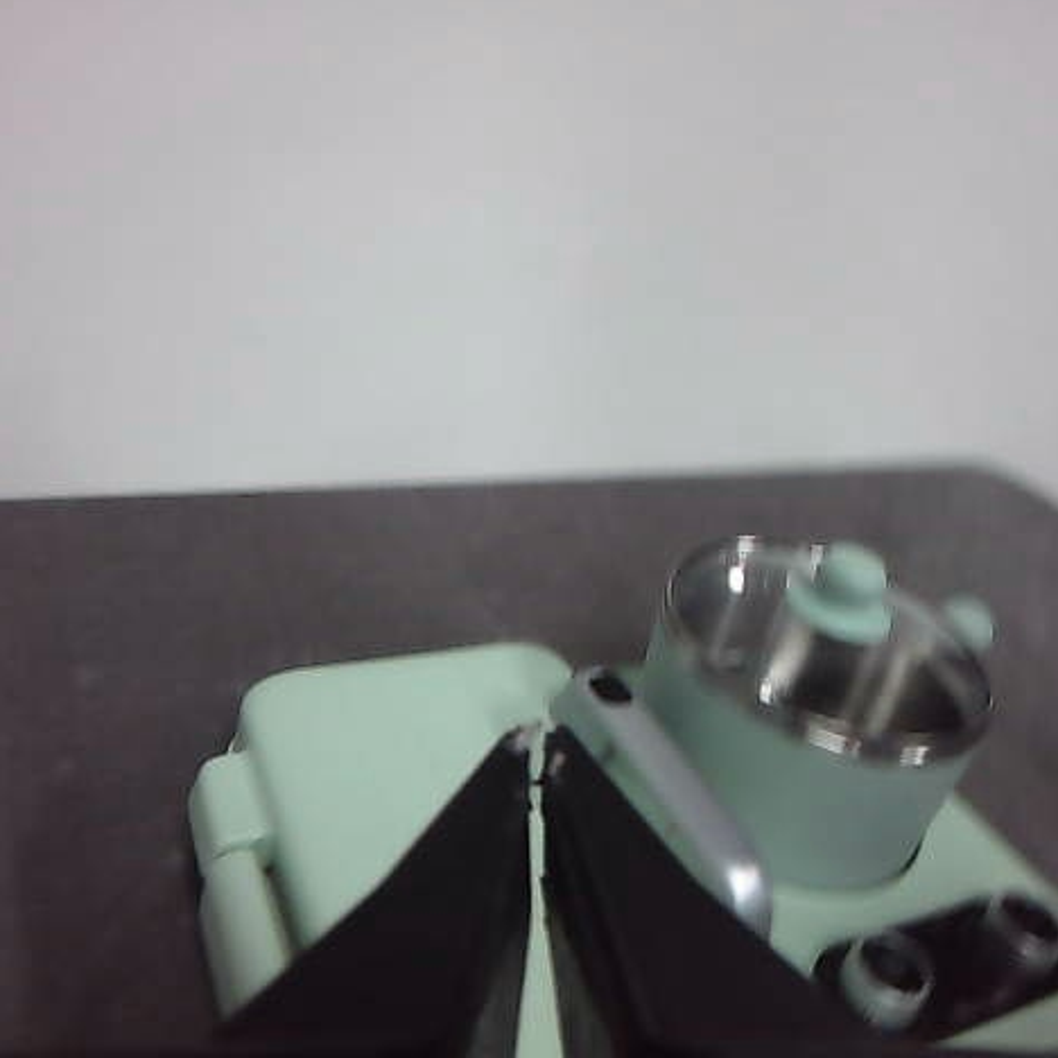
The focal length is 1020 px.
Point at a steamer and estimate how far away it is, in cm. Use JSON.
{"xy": [814, 765], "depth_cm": 42.8}
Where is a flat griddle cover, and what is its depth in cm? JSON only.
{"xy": [374, 753], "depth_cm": 43.9}
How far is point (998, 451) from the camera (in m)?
1.167
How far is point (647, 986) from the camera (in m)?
0.071
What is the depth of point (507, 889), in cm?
9.3
